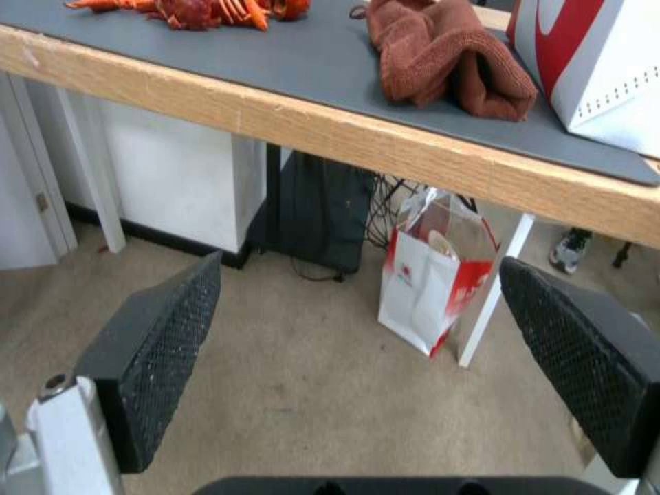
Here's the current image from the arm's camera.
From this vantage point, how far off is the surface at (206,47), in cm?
~27.4 cm
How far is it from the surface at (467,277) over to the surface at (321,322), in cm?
~44.9 cm
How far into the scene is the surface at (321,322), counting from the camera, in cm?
~107.3 cm
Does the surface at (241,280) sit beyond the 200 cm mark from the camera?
no
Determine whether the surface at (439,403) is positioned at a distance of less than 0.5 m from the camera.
no
